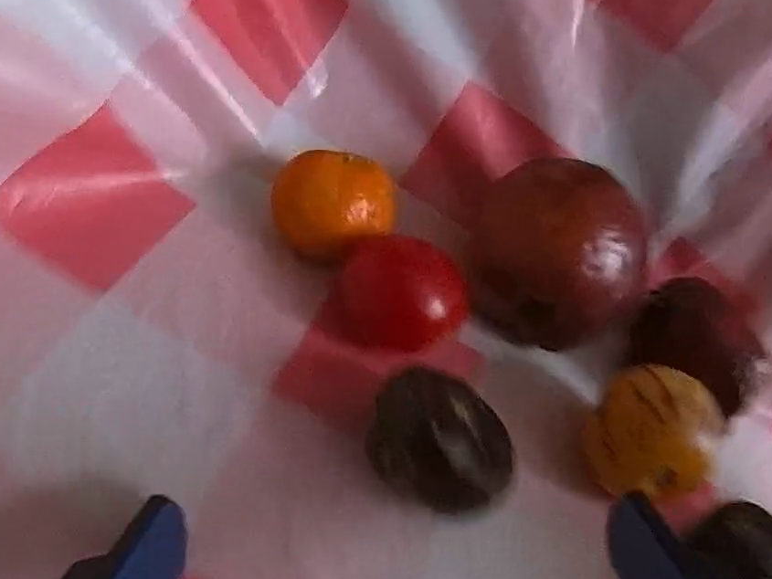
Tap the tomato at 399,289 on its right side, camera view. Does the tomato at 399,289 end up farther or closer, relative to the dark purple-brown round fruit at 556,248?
farther

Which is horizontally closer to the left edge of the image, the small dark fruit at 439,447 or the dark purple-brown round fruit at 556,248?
the small dark fruit

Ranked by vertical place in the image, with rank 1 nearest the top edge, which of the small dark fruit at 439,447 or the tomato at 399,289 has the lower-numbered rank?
the tomato

